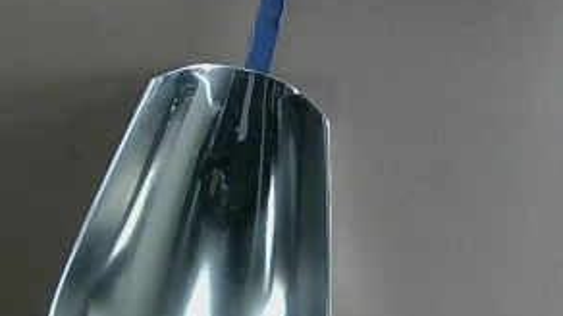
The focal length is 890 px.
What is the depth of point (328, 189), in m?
0.34
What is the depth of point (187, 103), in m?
0.34
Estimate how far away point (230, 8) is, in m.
0.36
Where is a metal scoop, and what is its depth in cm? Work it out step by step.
Pixel: (191, 303)
Edge pixels: (56, 289), (328, 289)
Size in pixels = 328 − 56 = 272 px
Physical size ≈ 9.8 cm
Distance from the camera = focal length × physical size / size in pixels = 890 × 9.8 / 272 = 32.1 cm
